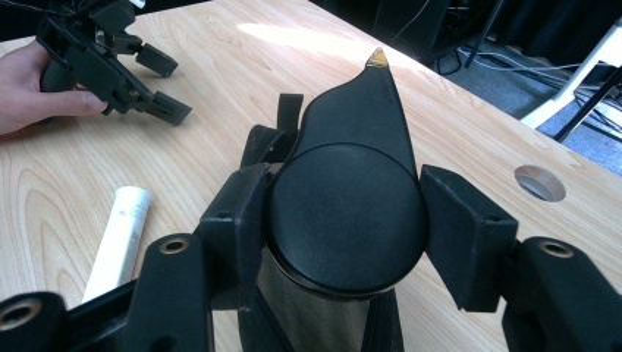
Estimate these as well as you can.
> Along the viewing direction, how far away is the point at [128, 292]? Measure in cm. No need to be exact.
7 cm
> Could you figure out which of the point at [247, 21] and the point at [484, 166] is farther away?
the point at [247, 21]
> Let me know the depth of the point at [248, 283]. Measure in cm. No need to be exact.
8 cm
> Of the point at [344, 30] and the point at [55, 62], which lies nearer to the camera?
the point at [55, 62]
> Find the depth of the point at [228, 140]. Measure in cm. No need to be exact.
32 cm
